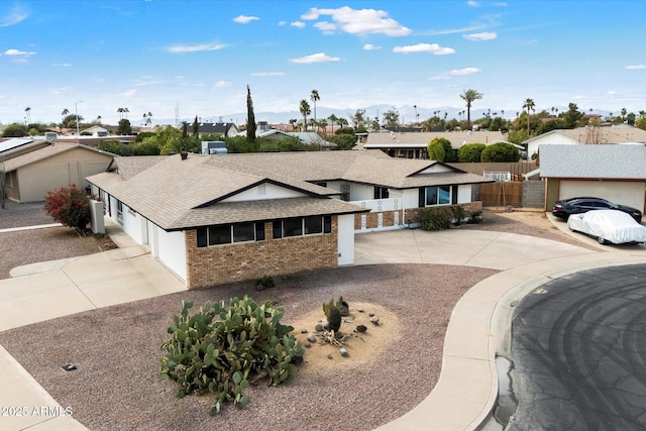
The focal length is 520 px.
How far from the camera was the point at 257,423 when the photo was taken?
31.3ft

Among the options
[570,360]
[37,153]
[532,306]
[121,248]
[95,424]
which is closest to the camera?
[95,424]

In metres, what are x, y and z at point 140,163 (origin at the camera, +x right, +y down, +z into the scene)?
(-11.92, -3.43, 34.25)

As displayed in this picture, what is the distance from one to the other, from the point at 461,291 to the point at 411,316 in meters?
3.30

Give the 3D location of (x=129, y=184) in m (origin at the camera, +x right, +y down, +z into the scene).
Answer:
(-10.71, -1.73, 29.00)

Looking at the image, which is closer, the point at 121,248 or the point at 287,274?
the point at 287,274

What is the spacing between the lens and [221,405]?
33.2ft

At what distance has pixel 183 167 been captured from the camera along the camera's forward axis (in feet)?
93.6

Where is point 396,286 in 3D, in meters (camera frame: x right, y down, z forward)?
(2.51, 2.42, 17.92)

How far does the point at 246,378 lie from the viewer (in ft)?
35.6

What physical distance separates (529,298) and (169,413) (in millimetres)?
11980

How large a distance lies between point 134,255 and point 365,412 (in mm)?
15696

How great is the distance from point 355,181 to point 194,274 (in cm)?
1617

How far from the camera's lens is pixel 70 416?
987cm

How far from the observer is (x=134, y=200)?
945 inches

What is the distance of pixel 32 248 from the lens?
24031 millimetres

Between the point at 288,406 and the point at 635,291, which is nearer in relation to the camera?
the point at 288,406

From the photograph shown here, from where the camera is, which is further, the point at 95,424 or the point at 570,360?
the point at 570,360

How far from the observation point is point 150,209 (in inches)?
818

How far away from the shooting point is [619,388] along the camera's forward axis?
36.2ft

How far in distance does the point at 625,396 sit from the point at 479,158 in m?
41.5

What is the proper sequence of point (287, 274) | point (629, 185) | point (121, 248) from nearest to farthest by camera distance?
1. point (287, 274)
2. point (121, 248)
3. point (629, 185)

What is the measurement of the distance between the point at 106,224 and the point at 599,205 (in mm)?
28239
